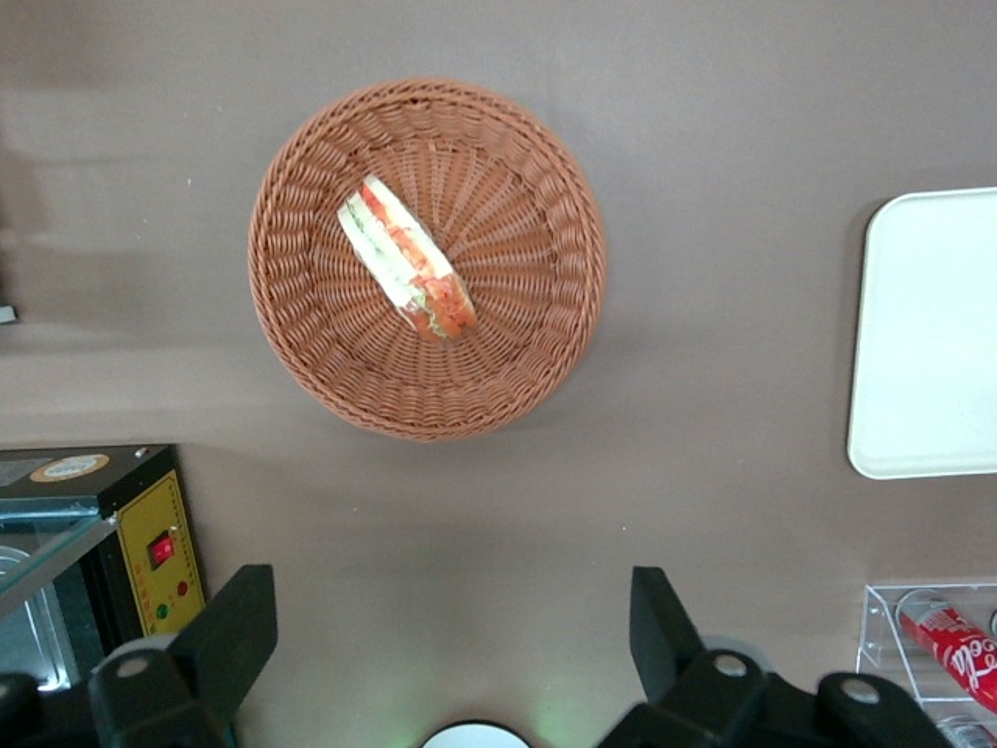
I'd like to know the width of the basket at <521, 306>. Measure in cm.
29.2 cm
Pick the farther one: the sandwich at <405, 259> or the yellow-and-black control box at <148, 539>.
the yellow-and-black control box
